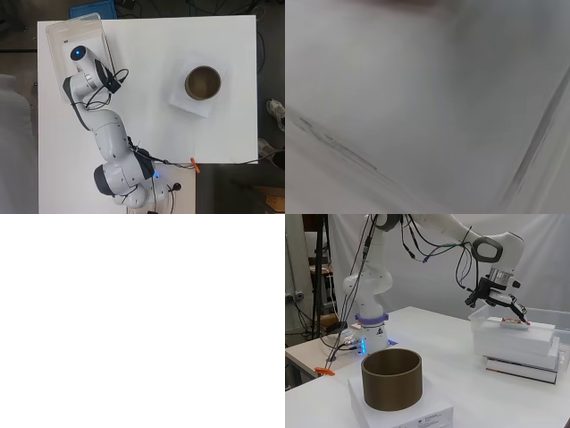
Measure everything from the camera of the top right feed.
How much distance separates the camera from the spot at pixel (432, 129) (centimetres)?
24.4 cm
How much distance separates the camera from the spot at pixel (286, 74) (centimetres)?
24.8 cm
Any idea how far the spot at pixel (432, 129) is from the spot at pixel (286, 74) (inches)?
5.6 in
